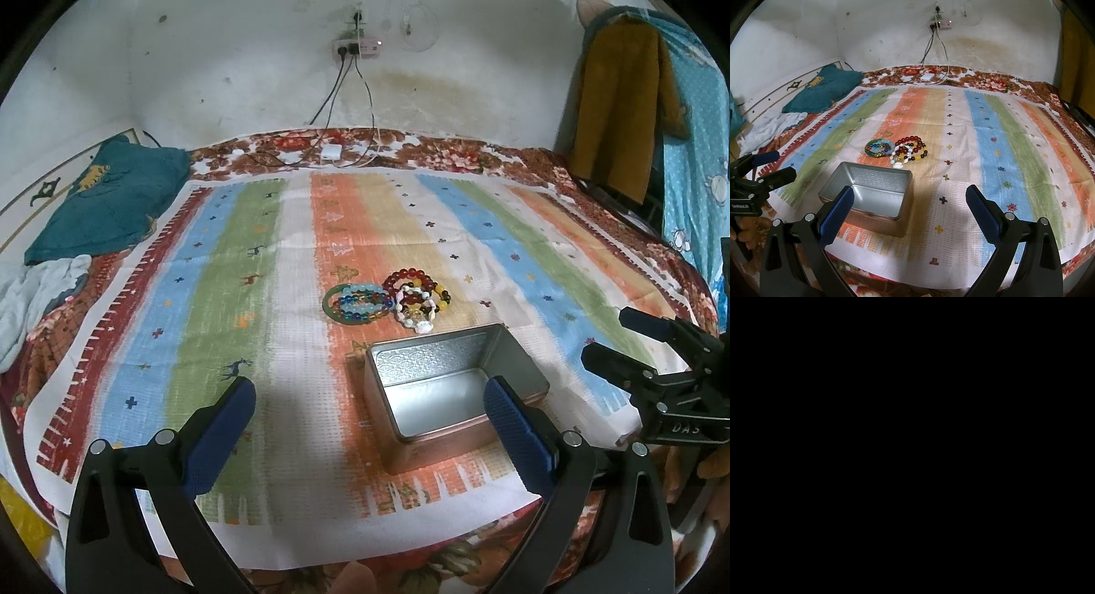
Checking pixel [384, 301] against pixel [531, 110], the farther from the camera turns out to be pixel [531, 110].
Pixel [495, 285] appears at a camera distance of 0.417 metres.
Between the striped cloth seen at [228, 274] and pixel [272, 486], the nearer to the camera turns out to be pixel [272, 486].
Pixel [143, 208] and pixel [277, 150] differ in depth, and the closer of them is pixel [143, 208].
